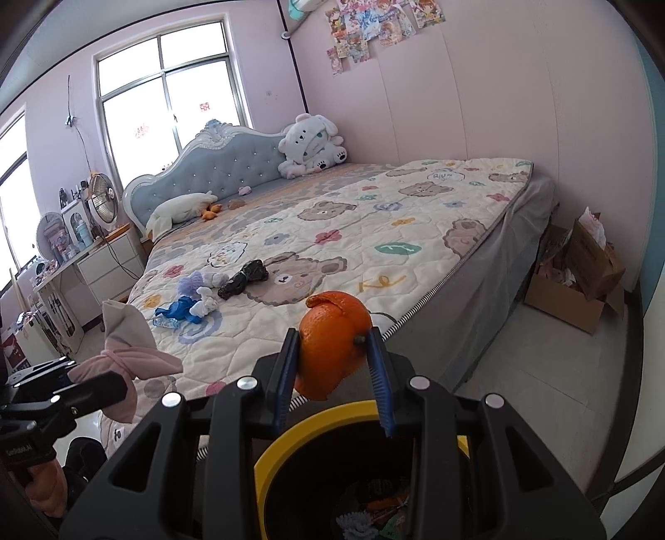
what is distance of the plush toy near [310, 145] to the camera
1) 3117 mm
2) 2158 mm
2) 2158 mm

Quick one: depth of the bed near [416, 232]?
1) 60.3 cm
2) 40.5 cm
1) 60.3 cm

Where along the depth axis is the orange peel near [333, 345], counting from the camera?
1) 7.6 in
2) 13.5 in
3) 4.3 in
3) 4.3 in

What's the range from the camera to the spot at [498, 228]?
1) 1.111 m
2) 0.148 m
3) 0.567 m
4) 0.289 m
3) 0.567 m

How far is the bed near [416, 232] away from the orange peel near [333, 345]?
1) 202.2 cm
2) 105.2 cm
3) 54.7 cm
3) 54.7 cm

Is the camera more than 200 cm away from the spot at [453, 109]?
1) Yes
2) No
2) No

